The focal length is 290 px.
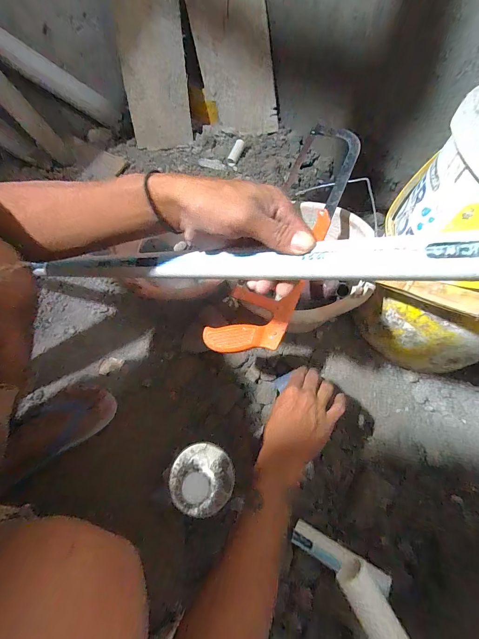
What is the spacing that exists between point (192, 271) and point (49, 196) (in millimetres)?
153

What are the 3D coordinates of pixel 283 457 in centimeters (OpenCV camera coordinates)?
(5.3, 16.4, 34.7)

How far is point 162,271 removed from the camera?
34.3 cm

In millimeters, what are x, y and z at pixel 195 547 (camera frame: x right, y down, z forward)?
(-71, 370, 475)

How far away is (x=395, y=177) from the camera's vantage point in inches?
29.92

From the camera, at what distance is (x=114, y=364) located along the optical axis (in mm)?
646

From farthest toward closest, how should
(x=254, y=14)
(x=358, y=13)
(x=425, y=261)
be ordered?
(x=254, y=14)
(x=358, y=13)
(x=425, y=261)

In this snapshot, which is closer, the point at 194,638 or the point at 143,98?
the point at 194,638

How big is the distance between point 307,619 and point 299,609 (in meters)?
0.013

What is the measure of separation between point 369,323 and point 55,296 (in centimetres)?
73.9

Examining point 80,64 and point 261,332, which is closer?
point 261,332

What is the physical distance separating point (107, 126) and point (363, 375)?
3.904ft

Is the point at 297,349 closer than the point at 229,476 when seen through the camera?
No

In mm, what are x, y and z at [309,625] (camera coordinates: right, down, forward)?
(96, 416, 398)

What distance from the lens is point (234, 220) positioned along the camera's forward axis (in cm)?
23.1

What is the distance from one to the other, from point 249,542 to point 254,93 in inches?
48.24

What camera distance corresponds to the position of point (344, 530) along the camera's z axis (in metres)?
0.451

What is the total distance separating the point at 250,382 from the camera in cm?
59.1

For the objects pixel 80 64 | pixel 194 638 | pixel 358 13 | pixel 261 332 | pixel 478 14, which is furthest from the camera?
pixel 80 64

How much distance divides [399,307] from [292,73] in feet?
3.021

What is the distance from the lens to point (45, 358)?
0.680 m

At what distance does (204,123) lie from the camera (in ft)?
3.739

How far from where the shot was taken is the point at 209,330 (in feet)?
1.439
